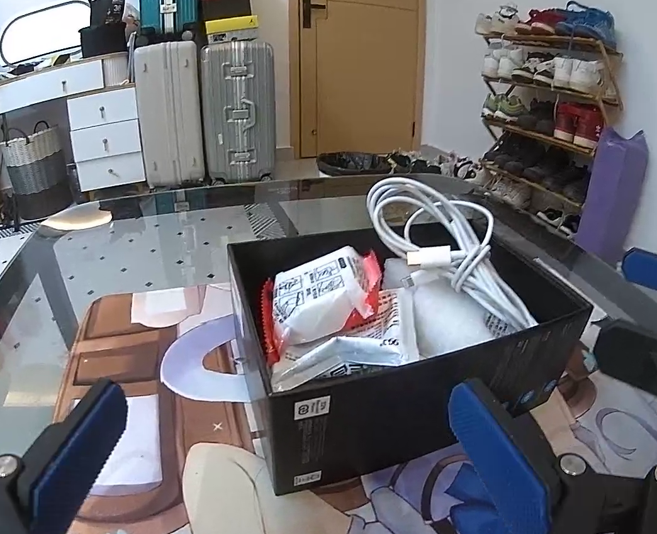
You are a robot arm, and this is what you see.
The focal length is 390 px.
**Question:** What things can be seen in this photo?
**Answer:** There is an open container holding a white cable and small packets on a glass-topped table, with suitcases, drawers, a door and a shoe rack behind it.

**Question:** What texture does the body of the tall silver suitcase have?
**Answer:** Vertical ridges.

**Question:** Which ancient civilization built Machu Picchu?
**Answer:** Machu Picchu was built by the Inca in the 15th century.

**Question:** Any idea how far the box at pixel [393, 418] is from pixel [328, 490], in cm?
**Answer:** 5.1

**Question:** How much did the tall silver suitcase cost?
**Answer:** Can't tell from the photo.

